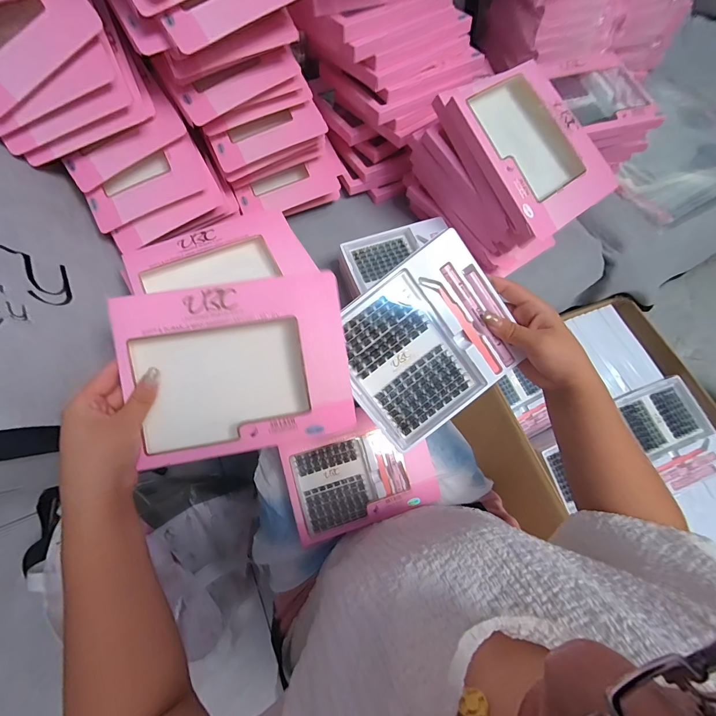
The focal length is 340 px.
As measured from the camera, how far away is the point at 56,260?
401 mm

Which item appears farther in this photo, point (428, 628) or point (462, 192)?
point (462, 192)

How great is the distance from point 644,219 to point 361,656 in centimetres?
79.9

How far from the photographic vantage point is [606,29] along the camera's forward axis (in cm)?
66.2

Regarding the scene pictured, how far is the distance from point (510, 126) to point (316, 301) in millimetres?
427

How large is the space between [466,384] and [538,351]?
75 mm

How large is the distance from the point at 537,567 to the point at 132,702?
329 millimetres

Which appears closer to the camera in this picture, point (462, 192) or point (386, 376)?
point (386, 376)

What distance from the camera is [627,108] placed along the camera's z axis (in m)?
0.538

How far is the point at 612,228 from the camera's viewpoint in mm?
631

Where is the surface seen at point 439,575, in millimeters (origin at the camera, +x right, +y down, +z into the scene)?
(64, 171, 268)

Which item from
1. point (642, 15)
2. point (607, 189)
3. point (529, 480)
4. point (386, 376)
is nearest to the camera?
point (386, 376)

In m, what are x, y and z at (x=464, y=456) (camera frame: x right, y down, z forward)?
(0.170, 0.157, 0.544)

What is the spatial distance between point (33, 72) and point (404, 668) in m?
0.657

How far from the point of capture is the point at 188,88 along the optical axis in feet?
1.455

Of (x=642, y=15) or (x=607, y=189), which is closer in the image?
(x=607, y=189)

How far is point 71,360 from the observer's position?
35.5 cm

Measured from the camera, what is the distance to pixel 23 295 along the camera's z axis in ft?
1.154

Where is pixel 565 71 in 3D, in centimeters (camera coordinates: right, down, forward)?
(34.2, -47.2, 56.4)

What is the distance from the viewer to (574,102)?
572mm

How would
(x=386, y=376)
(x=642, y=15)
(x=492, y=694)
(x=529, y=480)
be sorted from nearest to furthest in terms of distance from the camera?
(x=492, y=694)
(x=386, y=376)
(x=529, y=480)
(x=642, y=15)

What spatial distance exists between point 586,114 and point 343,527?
761 millimetres

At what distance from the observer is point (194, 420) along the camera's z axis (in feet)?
1.097
